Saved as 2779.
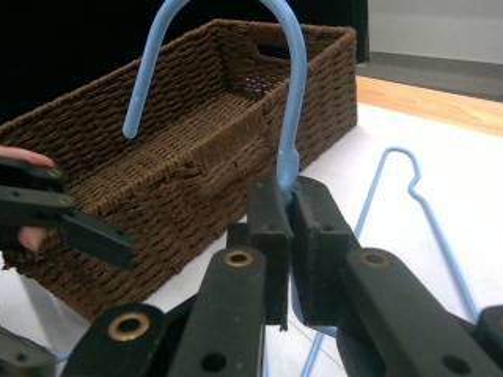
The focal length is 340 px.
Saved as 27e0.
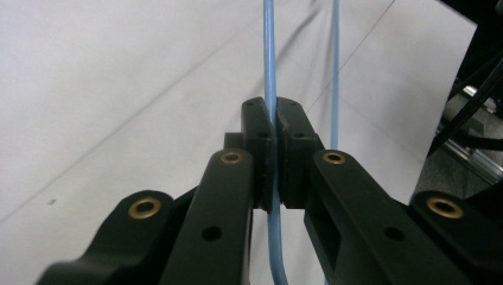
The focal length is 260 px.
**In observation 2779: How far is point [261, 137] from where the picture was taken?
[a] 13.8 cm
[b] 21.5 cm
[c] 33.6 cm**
[c] 33.6 cm

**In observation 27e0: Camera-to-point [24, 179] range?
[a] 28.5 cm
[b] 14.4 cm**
[b] 14.4 cm

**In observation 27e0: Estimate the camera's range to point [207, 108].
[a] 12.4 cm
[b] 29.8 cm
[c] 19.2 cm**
[c] 19.2 cm

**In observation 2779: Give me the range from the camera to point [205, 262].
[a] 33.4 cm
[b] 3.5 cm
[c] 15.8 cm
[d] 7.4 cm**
[a] 33.4 cm

